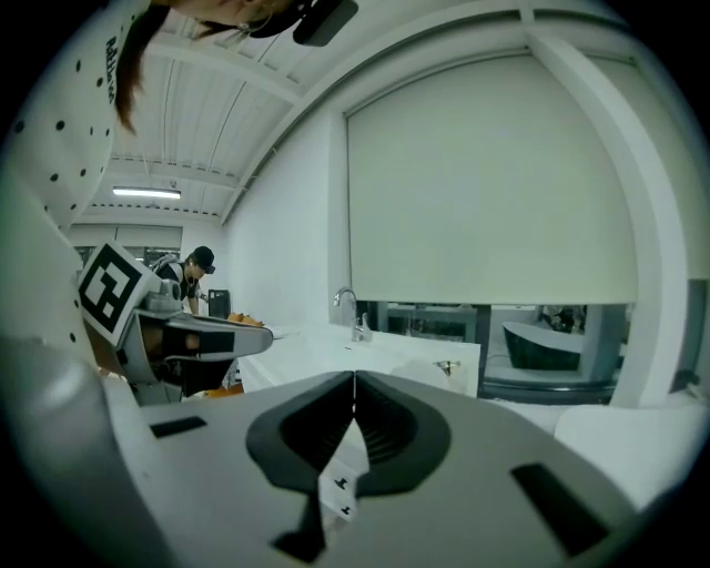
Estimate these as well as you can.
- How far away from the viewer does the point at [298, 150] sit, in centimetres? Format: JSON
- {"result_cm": 121.8}
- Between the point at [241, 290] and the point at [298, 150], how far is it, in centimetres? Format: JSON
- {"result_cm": 197.1}
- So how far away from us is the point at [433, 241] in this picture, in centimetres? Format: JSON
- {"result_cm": 75.6}
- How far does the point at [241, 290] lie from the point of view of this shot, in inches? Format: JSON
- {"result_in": 85.0}
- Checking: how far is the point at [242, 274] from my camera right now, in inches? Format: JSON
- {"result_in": 83.1}
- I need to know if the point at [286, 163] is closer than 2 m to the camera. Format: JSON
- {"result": true}
